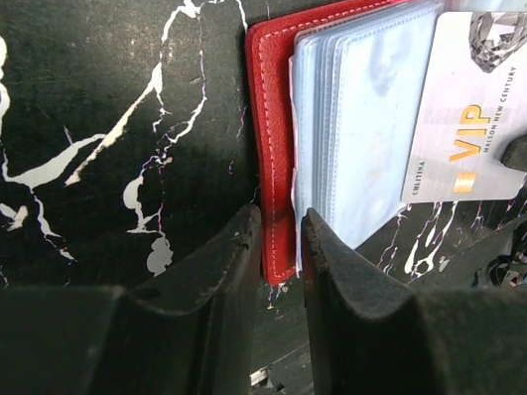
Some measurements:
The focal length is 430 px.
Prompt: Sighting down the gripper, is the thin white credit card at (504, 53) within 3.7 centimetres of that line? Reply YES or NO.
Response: NO

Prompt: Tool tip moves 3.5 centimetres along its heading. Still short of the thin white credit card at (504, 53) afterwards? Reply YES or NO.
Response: YES

